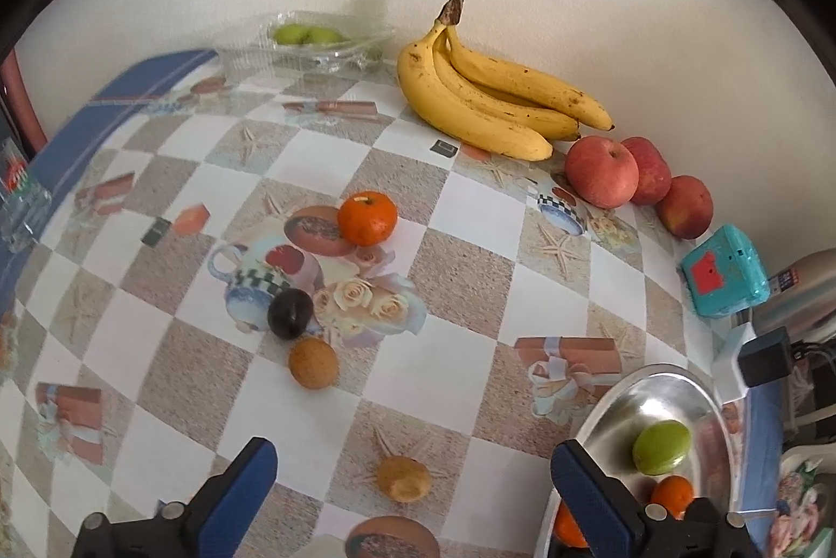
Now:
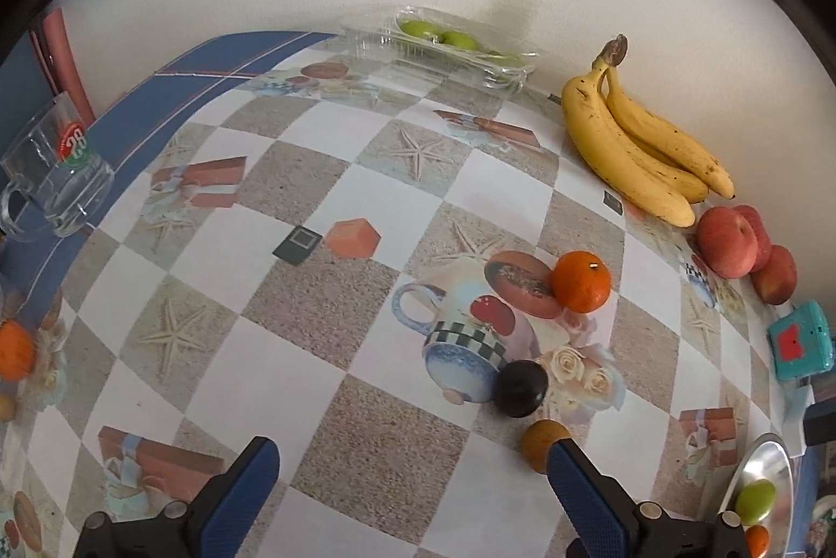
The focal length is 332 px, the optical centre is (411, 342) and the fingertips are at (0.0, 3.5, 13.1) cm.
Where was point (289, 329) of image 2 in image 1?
[144, 291]
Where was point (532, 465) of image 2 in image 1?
[298, 381]
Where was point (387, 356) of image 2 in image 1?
[200, 301]
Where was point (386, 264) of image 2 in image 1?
[209, 234]
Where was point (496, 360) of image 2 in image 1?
[278, 294]
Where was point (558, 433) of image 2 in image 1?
[311, 349]
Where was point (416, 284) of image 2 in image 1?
[227, 245]
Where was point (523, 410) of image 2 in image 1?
[288, 332]
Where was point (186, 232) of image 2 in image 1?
[92, 235]
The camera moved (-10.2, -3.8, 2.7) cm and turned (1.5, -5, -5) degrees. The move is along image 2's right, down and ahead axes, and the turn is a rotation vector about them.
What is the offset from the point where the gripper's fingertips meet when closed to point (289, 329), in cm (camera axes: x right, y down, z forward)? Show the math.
Same point in image 1: (144, 291)
Lens distortion: too large to triangulate
Depth by eye ≈ 15.7 cm
Right of the camera ≈ -6.0 cm
Down from the camera ≈ -0.7 cm
From the fingertips = (right, down, depth) − fingertips = (-6.0, -0.7, 15.7) − (0.0, 3.5, 13.1) = (-6.0, -4.2, 2.6) cm
Between the fingers? no
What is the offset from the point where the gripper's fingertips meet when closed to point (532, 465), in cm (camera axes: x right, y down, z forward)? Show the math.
Same point in image 1: (298, 381)
Lens distortion: too large to triangulate
Depth by eye ≈ 13.8 cm
Right of the camera ≈ 5.6 cm
Down from the camera ≈ 5.6 cm
From the fingertips = (right, down, depth) − fingertips = (5.6, 5.6, 13.8) − (0.0, 3.5, 13.1) = (5.6, 2.1, 0.7) cm
Between the fingers? no
